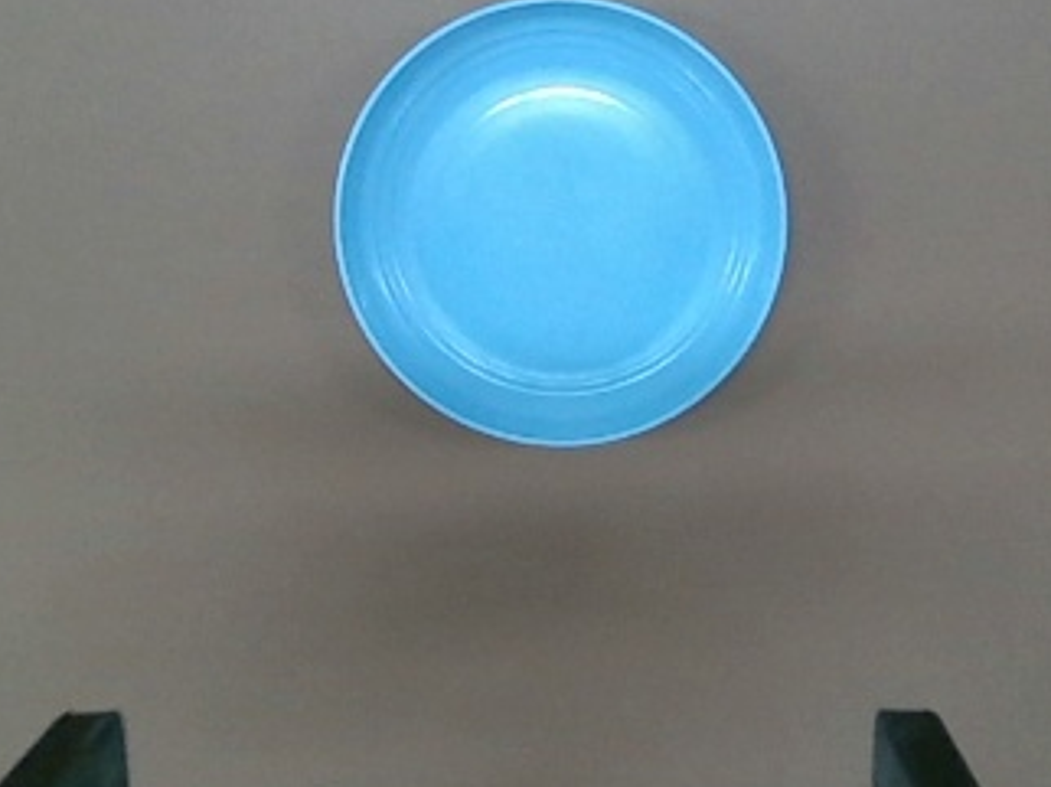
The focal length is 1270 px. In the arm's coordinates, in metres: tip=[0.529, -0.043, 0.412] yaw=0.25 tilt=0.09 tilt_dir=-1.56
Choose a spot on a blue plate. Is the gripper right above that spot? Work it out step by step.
Blue plate: pixel (563, 184)
Where the gripper would land: (581, 244)
Error right in the picture ≈ -0.009 m
Error up in the picture ≈ 0.027 m
Picture right, in the arm's axes = (cos(yaw), sin(yaw)) = (cos(0.25), sin(0.25)) = (0.969, 0.247)
Picture up, in the arm's axes = (-sin(yaw), cos(yaw)) = (-0.247, 0.969)
Move = error right × picture right + error up × picture up = -0.009 × (0.969, 0.247) + 0.027 × (-0.247, 0.969) = (-0.015, 0.024) m
Target = tip + move = (0.529, -0.043) + (-0.015, 0.024) = (0.514, -0.019) m
Distance to move = √((-0.015)² + 0.024²) = 0.028 m
Lined up (within 0.02 m)? 0.028 ≥ 0.02, so no
